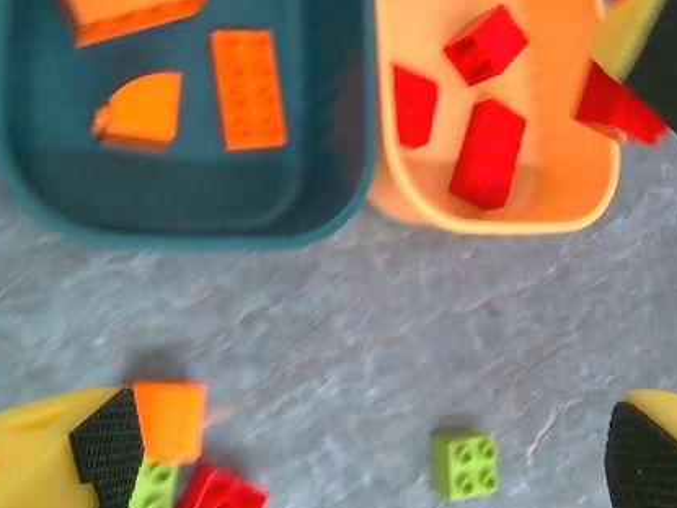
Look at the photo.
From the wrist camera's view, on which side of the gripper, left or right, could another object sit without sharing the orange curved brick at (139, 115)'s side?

right

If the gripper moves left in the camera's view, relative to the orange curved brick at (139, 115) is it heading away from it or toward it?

toward it

